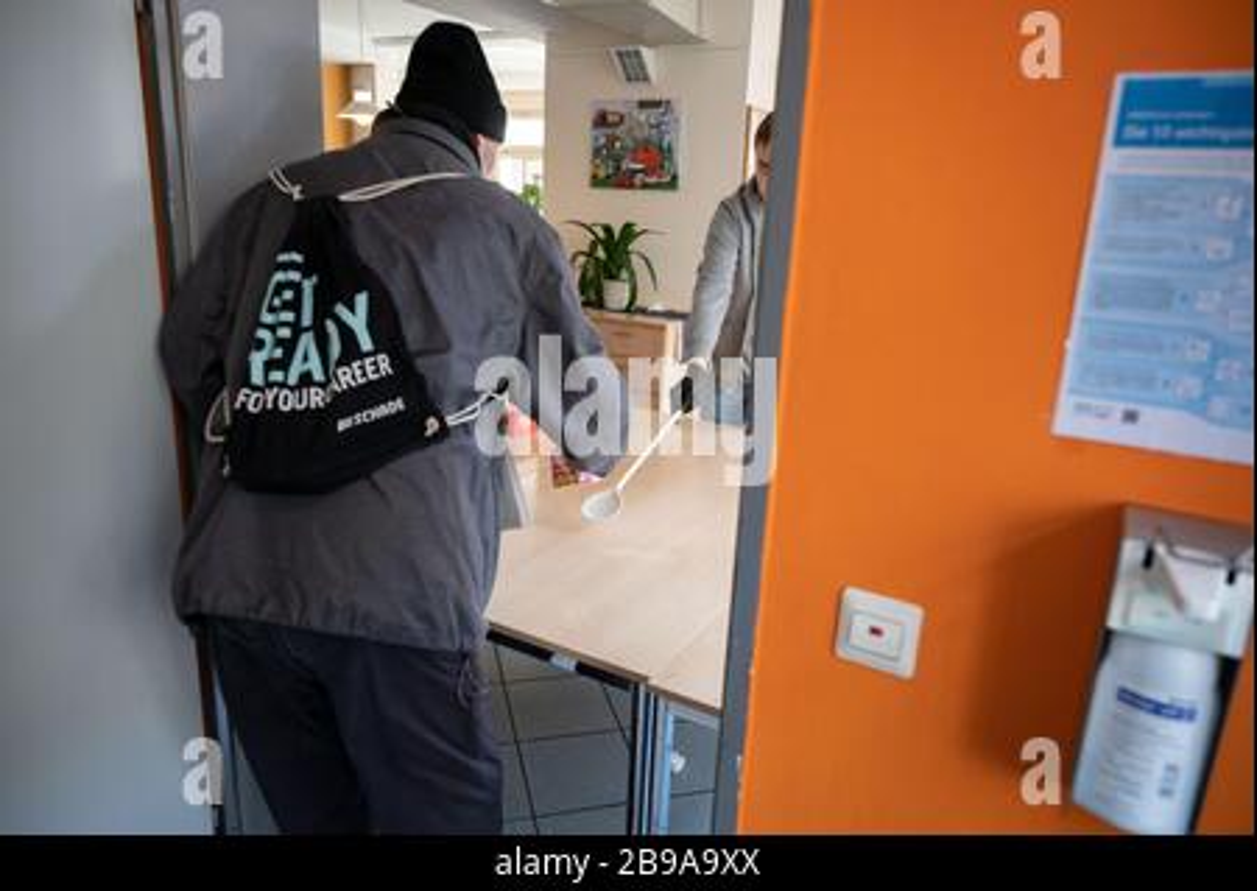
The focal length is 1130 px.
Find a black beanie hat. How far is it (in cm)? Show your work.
Pixel: (453, 82)
Opposite edges: (420, 34), (504, 141)
Size in the image = √((504 - 420)² + (141 - 34)²) = 136 px
Actual size ≈ 19.2 cm
Depth = focal length × actual size / size in the image = 1130 × 19.2 / 136 = 159.5 cm
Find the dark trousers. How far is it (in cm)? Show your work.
Pixel: (361, 733)
Opposite edges: (216, 668), (501, 794)
Size in the image = √((501 - 216)² + (794 - 668)²) = 312 px
Actual size ≈ 43.8 cm
Depth = focal length × actual size / size in the image = 1130 × 43.8 / 312 = 158.6 cm
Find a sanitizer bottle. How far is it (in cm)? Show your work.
Pixel: (1149, 735)
Opposite edges: (1132, 830), (1166, 643)
Size in the image = √((1166 - 1132)² + (830 - 643)²) = 190 px
Actual size ≈ 16.9 cm
Depth = focal length × actual size / size in the image = 1130 × 16.9 / 190 = 100.5 cm
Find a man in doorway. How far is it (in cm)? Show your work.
Pixel: (398, 532)
Opposite edges: (336, 828), (442, 23)
Size in the image = √((442 - 336)² + (828 - 23)²) = 812 px
Actual size ≈ 110.3 cm
Depth = focal length × actual size / size in the image = 1130 × 110.3 / 812 = 153.5 cm
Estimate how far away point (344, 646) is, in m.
1.52
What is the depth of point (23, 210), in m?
1.49
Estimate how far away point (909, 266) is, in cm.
110.7
